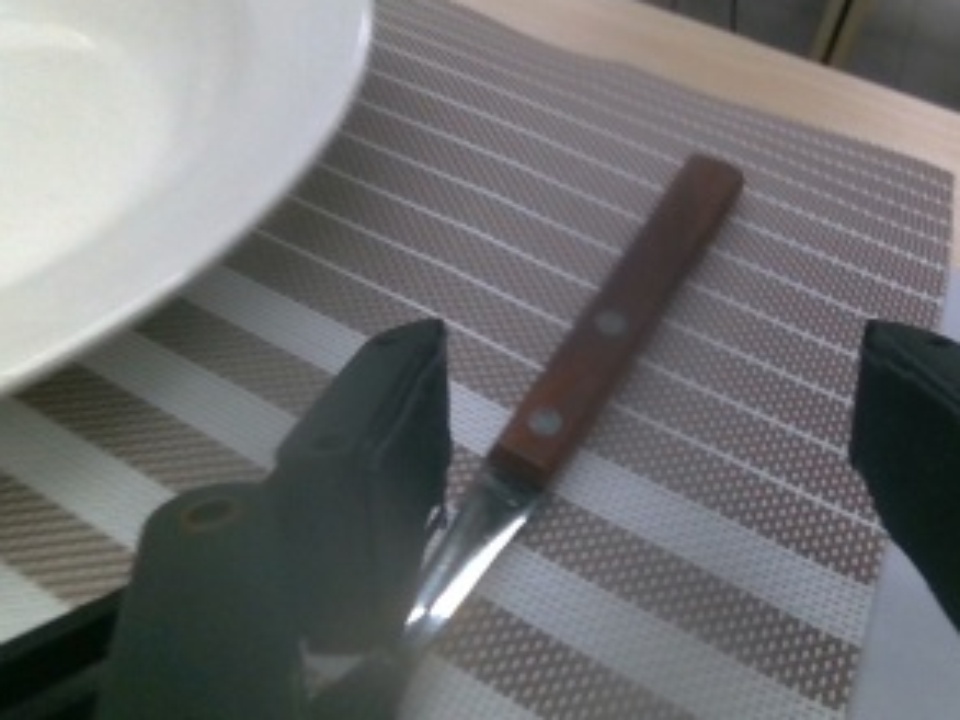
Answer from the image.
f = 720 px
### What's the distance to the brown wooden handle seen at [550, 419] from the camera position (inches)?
5.3 inches

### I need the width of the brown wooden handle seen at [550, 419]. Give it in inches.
0.5 inches

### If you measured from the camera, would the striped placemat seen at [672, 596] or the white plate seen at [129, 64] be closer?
The striped placemat

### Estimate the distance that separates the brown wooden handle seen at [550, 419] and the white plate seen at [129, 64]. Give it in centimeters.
14.9 centimeters

